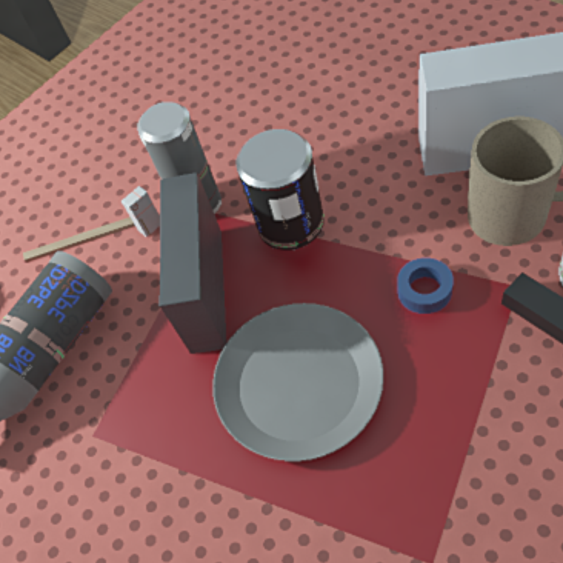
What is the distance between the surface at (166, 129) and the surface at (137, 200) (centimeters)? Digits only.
10
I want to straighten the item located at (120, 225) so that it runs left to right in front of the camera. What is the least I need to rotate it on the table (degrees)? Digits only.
16
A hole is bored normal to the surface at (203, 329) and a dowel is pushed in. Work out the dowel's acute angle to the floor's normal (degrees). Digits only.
90
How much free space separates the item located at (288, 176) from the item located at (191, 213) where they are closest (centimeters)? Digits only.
4
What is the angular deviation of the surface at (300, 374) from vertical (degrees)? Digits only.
90
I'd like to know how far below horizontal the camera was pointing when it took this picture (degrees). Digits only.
56
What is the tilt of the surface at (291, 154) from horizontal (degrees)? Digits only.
0
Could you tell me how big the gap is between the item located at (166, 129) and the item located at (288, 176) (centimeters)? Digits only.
5
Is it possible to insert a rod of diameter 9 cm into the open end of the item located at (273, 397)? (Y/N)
Y.
